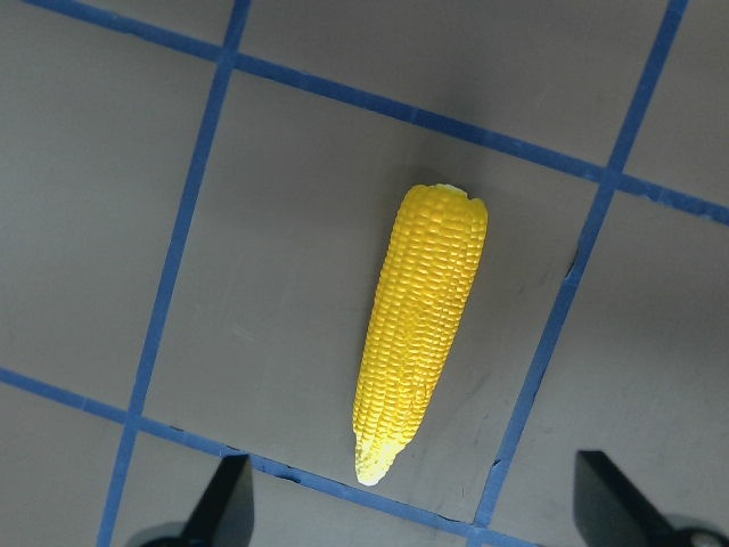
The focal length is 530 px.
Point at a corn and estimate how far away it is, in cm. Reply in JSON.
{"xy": [439, 230], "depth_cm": 27.4}
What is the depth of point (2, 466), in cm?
36.1
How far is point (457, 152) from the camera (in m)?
0.31
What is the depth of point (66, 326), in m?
0.34
